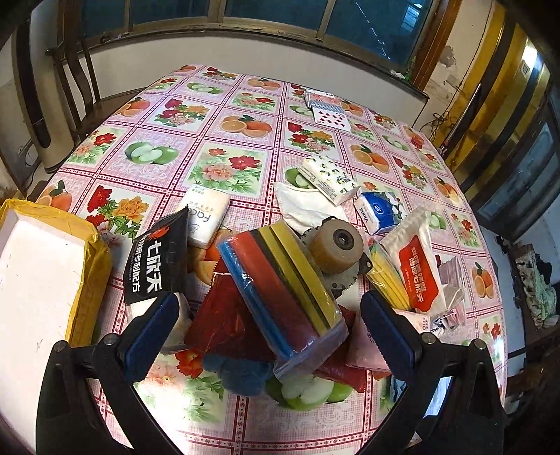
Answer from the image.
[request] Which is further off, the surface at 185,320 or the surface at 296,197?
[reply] The farther one is the surface at 296,197.
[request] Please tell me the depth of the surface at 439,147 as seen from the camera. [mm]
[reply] It's 1044 millimetres away.
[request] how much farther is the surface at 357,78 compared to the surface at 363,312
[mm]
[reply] By about 870 millimetres.
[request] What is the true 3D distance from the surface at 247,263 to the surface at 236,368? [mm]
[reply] Approximately 77 millimetres.
